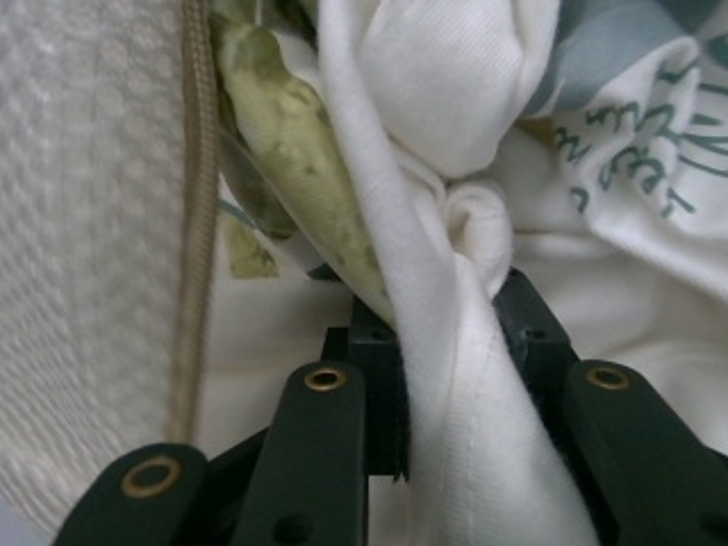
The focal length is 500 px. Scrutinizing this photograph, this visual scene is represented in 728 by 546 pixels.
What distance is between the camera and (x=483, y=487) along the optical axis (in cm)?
6.4

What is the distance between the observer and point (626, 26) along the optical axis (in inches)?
3.42

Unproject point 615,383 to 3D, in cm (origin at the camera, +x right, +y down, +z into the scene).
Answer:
(3.7, 1.6, 7.0)

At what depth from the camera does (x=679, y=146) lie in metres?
0.089

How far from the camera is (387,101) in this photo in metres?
0.083

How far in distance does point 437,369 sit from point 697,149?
2.56 inches

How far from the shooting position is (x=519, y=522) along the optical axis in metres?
0.061

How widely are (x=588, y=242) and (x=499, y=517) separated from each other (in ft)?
0.210

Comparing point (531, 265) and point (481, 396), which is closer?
point (481, 396)

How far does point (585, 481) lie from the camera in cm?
6.3

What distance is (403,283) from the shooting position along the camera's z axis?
0.243 ft

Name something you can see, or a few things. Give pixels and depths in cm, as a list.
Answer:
- white garment (449,376): 7.4 cm

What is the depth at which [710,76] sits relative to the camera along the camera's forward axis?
87 millimetres

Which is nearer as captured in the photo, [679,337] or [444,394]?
[444,394]

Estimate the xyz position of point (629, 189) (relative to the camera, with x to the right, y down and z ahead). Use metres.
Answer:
(0.051, -0.016, 0.092)

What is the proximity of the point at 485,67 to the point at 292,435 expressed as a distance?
0.213 ft

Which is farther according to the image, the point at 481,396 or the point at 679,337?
the point at 679,337

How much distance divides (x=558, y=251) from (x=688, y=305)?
29mm
